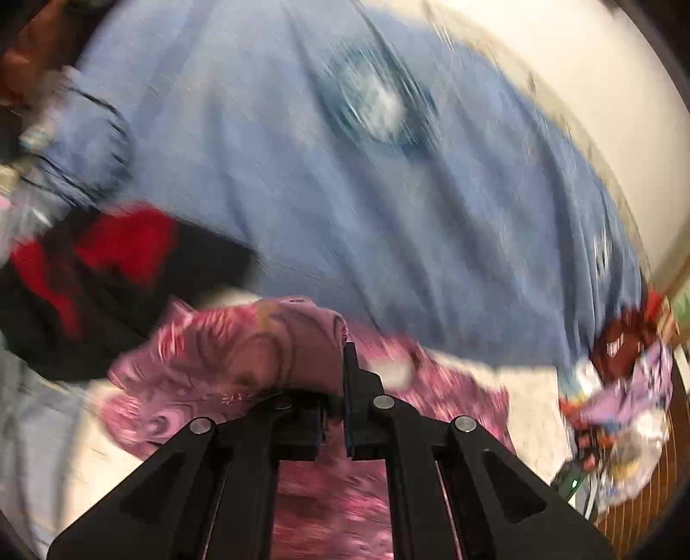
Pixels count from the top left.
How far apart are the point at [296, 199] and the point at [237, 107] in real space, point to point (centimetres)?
approx. 11.4 centimetres
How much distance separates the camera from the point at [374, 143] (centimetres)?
approx. 24.4 centimetres
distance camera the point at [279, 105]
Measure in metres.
approx. 0.207 metres
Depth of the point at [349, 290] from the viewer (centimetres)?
approx. 32.6 centimetres
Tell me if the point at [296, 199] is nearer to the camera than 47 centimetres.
yes
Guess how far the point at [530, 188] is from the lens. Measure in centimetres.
approx. 30.6 centimetres
